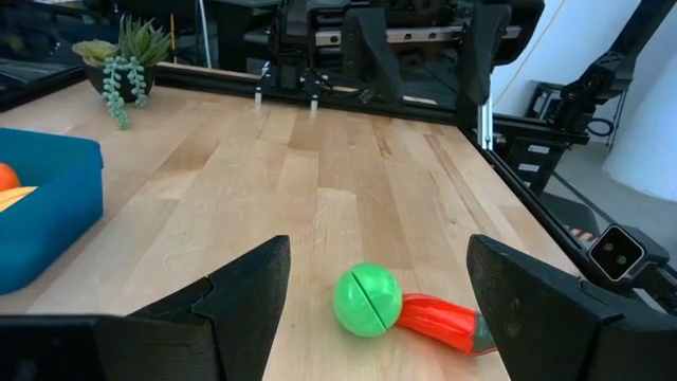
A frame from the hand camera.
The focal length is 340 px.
the red toy pepper near (434, 316) from fingertips, gripper axes = 55 mm to the right, 109 mm down, 102 mm forward
the orange near (11, 181) forward offset from fingertips along the gripper's axis = 173 mm
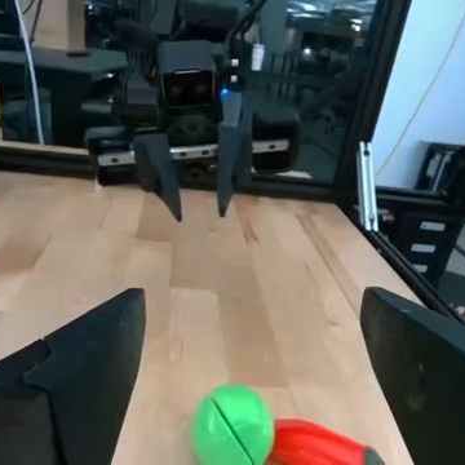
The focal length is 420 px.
the red pepper near (309, 444) from fingertips, gripper axes = 45 mm to the right, 143 mm down, 92 mm forward
